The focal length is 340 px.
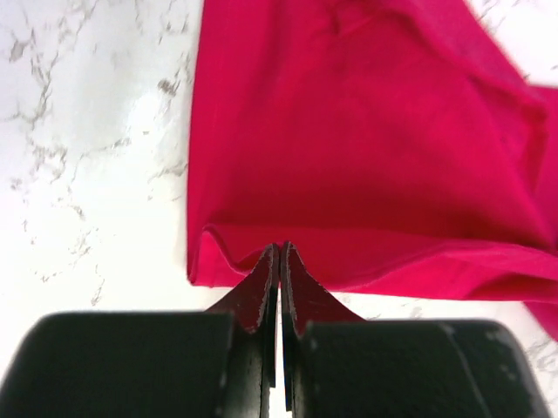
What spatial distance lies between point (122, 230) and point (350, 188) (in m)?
0.14

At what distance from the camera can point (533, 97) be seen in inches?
8.56

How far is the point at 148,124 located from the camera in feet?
0.63

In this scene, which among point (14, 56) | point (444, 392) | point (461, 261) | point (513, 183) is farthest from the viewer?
point (461, 261)

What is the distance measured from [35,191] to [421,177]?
0.767 feet

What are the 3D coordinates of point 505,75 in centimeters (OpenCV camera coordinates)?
(13.8, -8.4, 21.0)

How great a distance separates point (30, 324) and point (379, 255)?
0.743ft

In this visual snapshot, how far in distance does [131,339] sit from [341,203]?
199 millimetres

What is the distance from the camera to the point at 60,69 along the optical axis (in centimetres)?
17.6

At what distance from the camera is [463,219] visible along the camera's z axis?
0.790ft

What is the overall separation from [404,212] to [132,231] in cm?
17.6

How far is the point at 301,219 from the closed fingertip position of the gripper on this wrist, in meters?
0.07

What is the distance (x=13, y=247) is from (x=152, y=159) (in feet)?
0.31

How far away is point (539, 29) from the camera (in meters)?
0.22

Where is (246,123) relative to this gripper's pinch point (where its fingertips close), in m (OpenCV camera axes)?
(-0.020, -0.070, 0.051)

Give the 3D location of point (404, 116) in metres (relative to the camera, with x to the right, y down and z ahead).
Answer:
(0.073, -0.058, 0.208)

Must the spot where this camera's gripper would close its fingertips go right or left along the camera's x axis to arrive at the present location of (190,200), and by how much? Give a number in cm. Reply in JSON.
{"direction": "left", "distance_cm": 5.5}

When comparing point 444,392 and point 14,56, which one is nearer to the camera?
point 444,392

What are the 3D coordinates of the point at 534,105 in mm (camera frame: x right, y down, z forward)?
(164, -69, 222)

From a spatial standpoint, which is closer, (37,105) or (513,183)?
(37,105)

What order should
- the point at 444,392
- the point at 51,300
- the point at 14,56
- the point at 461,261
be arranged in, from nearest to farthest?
the point at 444,392 < the point at 14,56 < the point at 51,300 < the point at 461,261

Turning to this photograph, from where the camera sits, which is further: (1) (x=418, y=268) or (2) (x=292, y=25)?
(1) (x=418, y=268)

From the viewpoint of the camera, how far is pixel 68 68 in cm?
17.6

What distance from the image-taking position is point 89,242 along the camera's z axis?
8.05 inches

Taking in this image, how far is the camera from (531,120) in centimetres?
22.9

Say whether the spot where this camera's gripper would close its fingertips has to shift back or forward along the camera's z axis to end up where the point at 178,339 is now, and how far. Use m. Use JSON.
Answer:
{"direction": "back", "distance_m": 0.117}

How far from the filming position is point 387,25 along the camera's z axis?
0.19m
